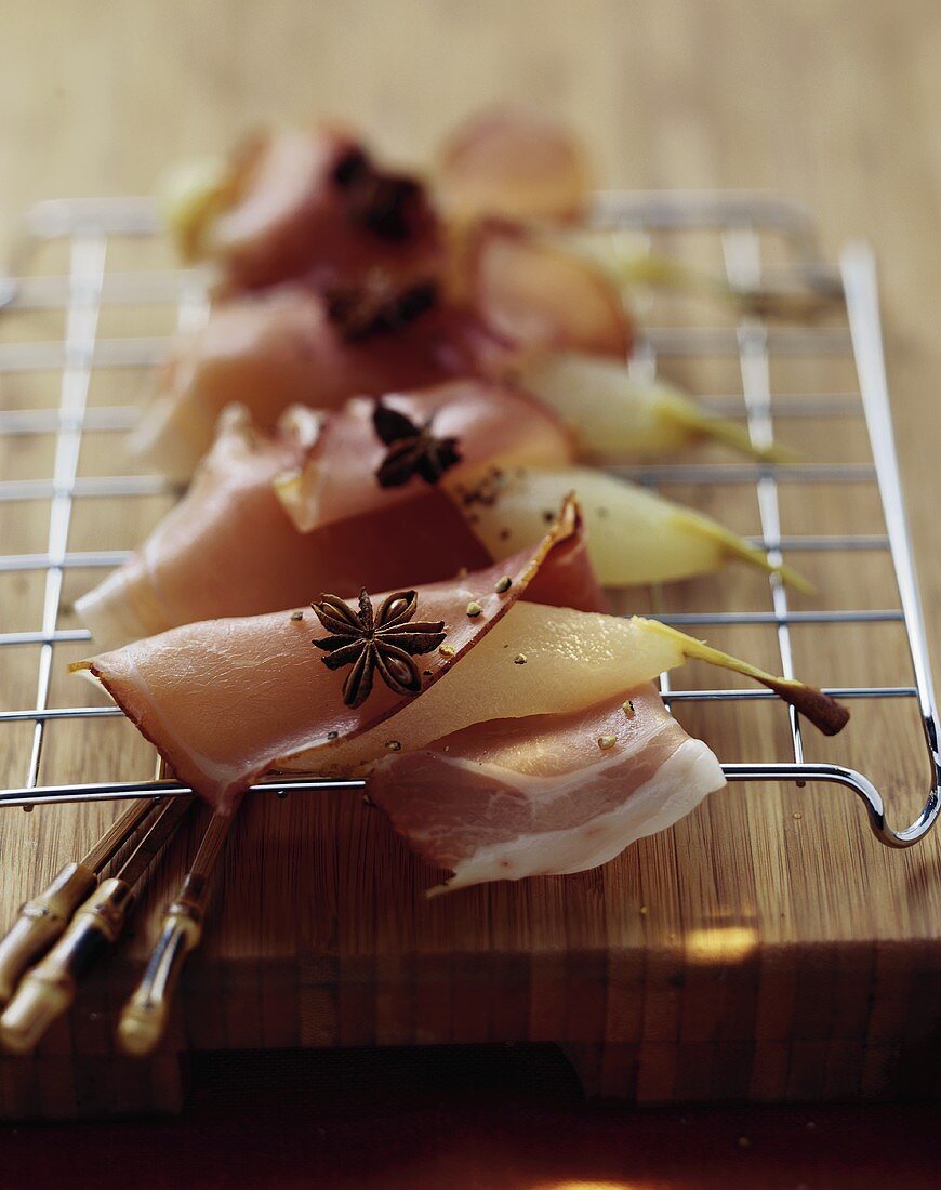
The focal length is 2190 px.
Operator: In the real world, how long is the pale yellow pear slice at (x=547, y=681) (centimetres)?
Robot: Around 11.1 centimetres.
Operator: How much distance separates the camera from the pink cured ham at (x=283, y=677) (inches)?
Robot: Around 17.2 inches.
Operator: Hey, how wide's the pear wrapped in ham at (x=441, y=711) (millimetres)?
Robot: Around 56 millimetres.
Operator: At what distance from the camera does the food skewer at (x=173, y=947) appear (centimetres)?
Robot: Around 40.3 centimetres.
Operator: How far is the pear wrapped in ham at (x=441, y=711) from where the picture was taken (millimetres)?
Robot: Around 436 millimetres.
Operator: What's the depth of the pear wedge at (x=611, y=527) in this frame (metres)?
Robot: Around 0.490 metres.
